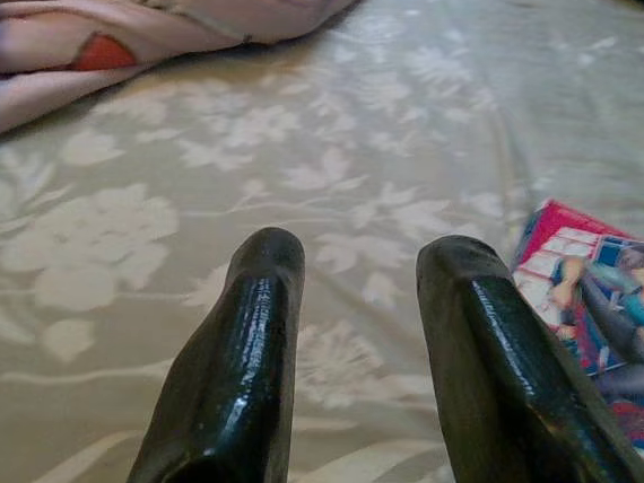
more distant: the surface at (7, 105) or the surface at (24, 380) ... The surface at (7, 105).
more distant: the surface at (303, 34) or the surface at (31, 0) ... The surface at (303, 34).
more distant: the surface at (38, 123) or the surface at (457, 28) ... The surface at (457, 28).
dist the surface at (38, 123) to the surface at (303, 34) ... 32.3 centimeters.
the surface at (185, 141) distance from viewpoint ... 42.0 centimeters.
